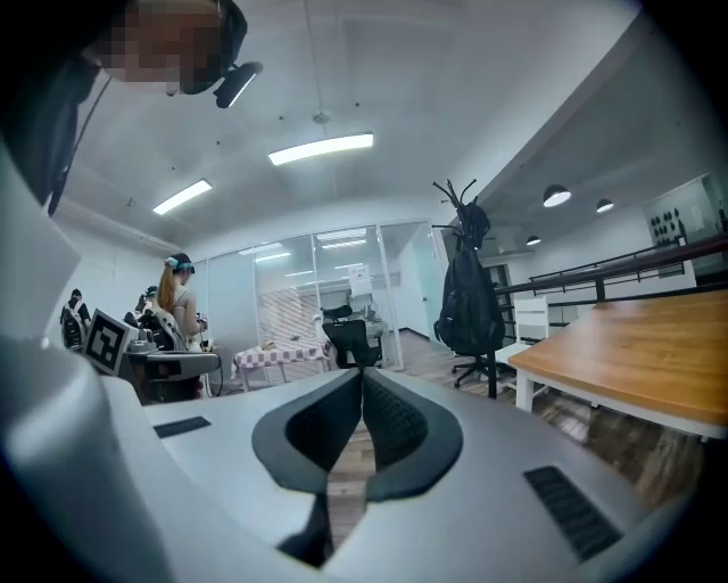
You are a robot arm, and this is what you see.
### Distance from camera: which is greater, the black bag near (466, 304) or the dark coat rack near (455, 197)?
the dark coat rack

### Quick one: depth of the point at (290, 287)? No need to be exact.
I'd say 261 centimeters.

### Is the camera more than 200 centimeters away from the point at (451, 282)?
No.

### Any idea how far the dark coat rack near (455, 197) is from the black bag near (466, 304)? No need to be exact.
65 centimeters or so.

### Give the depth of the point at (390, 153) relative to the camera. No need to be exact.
228 centimeters, roughly.

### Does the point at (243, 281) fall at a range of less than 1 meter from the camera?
No.

